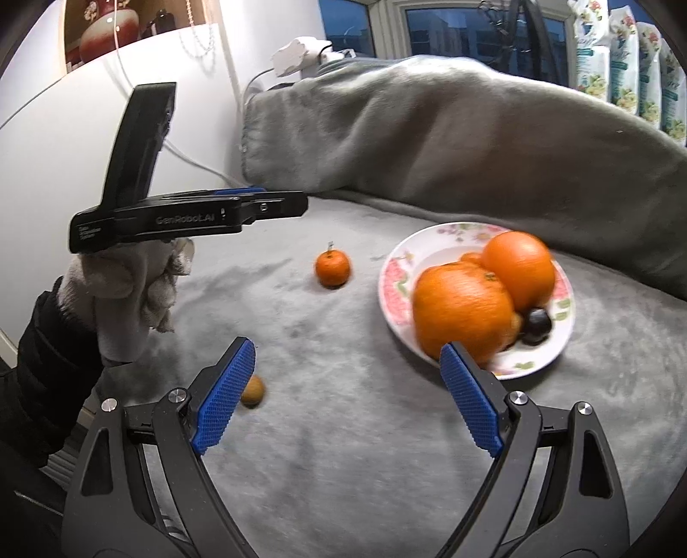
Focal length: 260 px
est. distance pixel (369, 97) to pixel (463, 453) (inches)	14.2
depth reading for pixel (423, 306) (inches)	6.0
farther from lens, pixel (291, 336) or pixel (193, 311)	pixel (193, 311)
pixel (493, 222) vs pixel (411, 257) nearer camera	pixel (411, 257)
range to pixel (463, 453) (inches)	5.0
